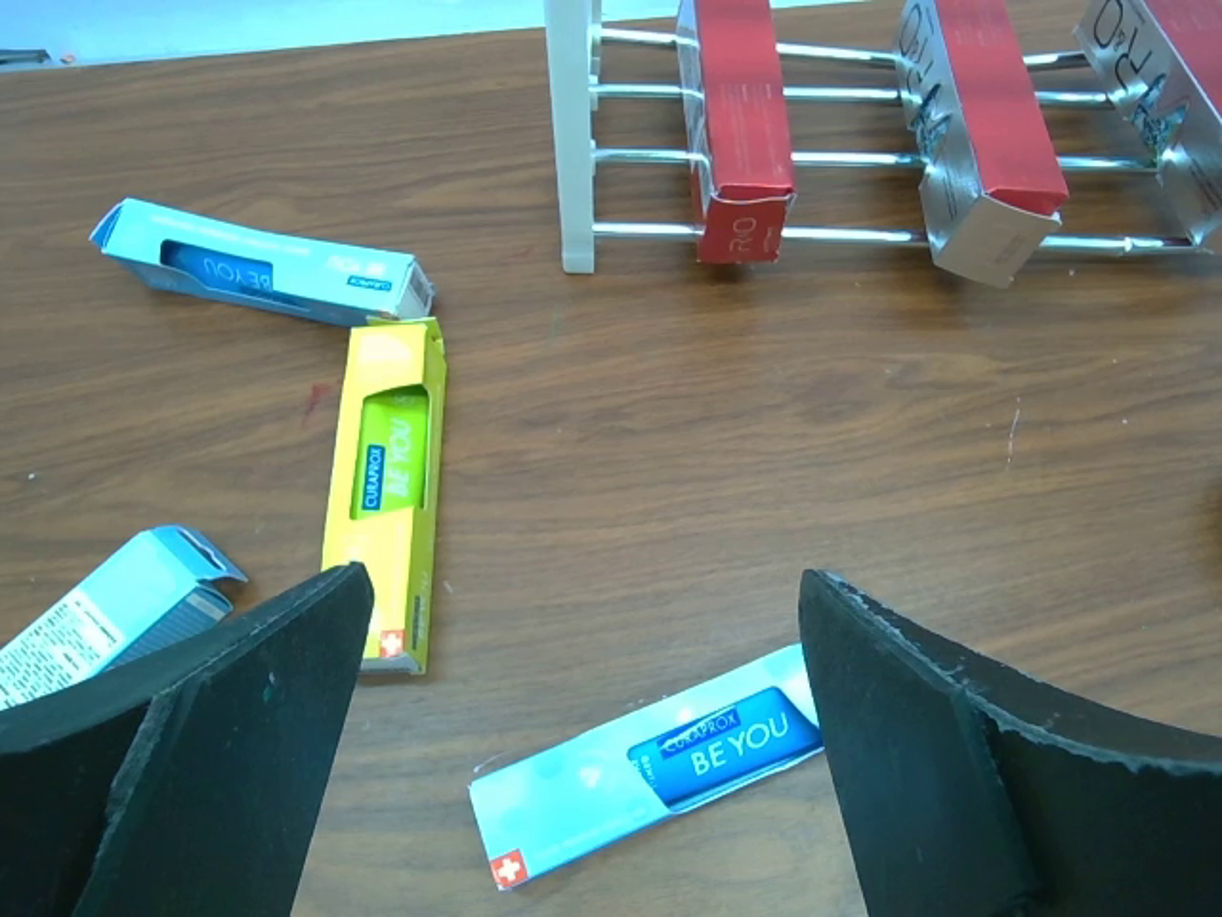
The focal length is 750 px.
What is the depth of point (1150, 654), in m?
0.315
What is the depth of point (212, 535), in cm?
33.9
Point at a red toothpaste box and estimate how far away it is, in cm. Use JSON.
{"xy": [736, 115], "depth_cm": 35.9}
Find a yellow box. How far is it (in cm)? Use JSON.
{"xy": [379, 511], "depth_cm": 31.2}
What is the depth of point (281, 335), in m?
0.392
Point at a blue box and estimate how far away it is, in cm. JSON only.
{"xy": [739, 726], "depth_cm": 27.2}
